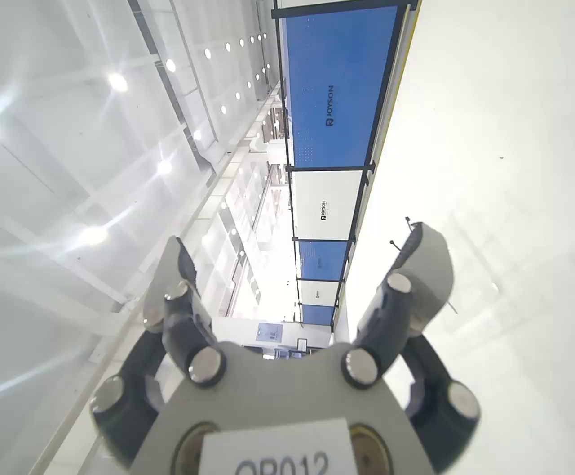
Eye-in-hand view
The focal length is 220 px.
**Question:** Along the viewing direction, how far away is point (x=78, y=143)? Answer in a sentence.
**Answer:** Point (x=78, y=143) sits 354 cm from the camera.

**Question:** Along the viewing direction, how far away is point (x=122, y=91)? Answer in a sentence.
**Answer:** Point (x=122, y=91) sits 399 cm from the camera.

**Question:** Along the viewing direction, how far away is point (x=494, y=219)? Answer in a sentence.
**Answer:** Point (x=494, y=219) sits 17 cm from the camera.

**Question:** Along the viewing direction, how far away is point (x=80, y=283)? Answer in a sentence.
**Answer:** Point (x=80, y=283) sits 378 cm from the camera.

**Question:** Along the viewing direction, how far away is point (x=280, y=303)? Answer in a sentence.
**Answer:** Point (x=280, y=303) sits 665 cm from the camera.

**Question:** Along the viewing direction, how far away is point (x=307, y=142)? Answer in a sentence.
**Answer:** Point (x=307, y=142) sits 231 cm from the camera.

